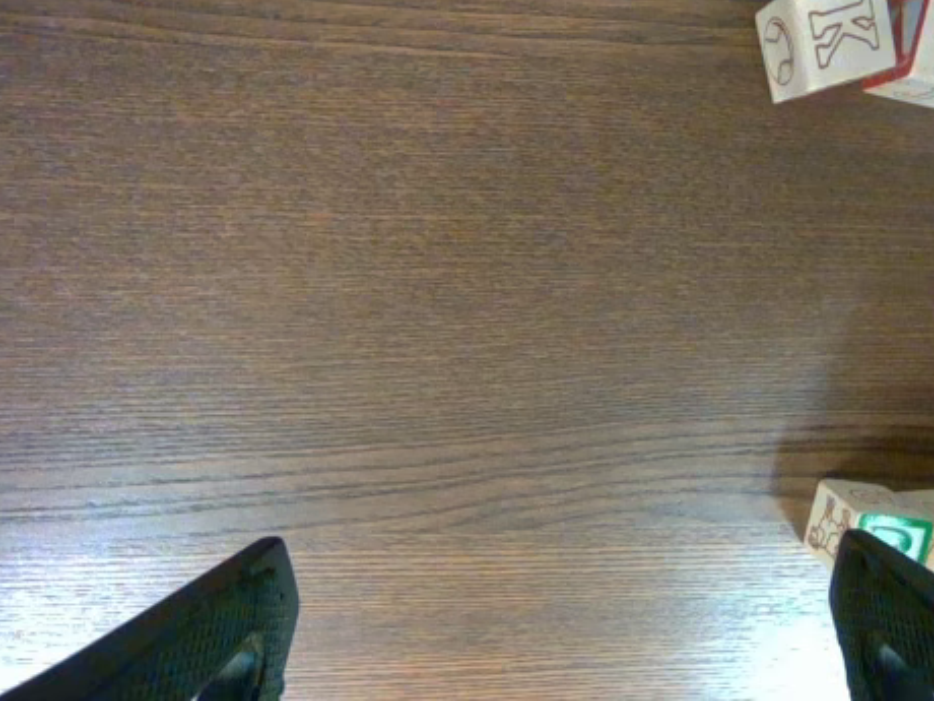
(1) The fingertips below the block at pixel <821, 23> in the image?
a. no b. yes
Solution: b. yes
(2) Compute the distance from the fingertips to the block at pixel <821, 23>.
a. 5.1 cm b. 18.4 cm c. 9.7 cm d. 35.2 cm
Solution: b. 18.4 cm
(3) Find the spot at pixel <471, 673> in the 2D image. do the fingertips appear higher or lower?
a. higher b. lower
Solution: a. higher
